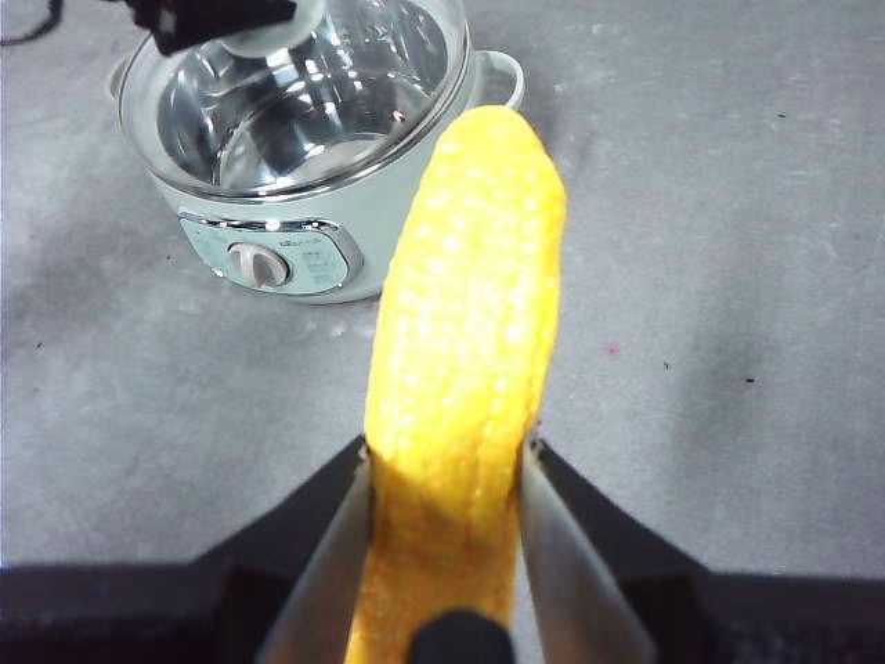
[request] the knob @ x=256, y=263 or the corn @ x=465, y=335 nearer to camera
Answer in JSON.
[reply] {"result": "corn"}
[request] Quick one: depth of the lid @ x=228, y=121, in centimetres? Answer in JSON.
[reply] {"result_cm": 48.5}
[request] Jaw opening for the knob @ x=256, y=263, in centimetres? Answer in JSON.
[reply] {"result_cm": 4.0}
